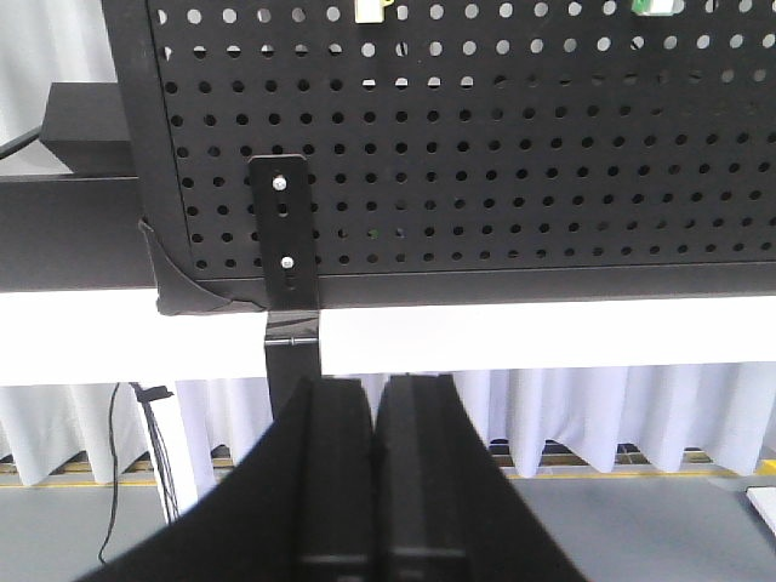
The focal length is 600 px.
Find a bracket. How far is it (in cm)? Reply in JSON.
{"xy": [279, 176], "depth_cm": 31.6}
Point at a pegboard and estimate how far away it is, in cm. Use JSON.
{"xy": [483, 136], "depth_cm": 31.7}
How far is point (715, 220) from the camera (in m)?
0.34
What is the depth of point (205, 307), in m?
0.35
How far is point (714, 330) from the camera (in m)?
0.36
